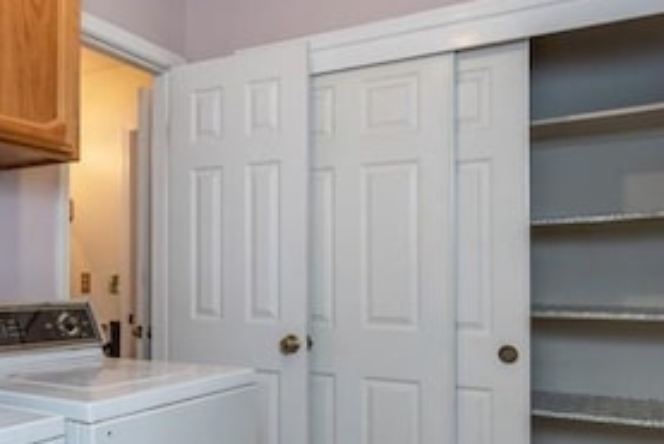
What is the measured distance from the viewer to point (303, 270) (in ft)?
8.66

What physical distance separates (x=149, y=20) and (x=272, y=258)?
1104 millimetres

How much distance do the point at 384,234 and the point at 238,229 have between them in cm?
56

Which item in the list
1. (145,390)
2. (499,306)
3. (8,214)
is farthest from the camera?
(499,306)

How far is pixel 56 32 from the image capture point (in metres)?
1.85

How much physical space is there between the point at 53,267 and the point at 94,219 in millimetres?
1889

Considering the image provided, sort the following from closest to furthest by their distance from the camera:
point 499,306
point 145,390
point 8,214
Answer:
point 145,390 → point 8,214 → point 499,306

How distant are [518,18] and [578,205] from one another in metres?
0.96

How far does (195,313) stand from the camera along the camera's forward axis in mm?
2797

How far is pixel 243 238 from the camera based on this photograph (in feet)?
9.01

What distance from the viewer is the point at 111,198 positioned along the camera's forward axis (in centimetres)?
403

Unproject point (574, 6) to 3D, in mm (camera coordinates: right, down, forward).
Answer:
(729, -663, 2473)

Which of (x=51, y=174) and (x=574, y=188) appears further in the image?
(x=574, y=188)

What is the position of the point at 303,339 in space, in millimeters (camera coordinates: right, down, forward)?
(-120, 444, 2619)

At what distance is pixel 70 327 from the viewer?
1.96m

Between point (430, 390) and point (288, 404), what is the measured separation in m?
0.52

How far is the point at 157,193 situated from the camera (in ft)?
9.57

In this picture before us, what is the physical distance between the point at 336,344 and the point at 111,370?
1138 mm

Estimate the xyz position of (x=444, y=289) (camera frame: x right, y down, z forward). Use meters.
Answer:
(0.38, 0.25, 2.59)

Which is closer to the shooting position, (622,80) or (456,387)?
(456,387)

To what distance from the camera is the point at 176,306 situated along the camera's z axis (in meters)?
2.83

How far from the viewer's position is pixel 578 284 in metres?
3.14

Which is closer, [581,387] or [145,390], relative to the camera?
[145,390]
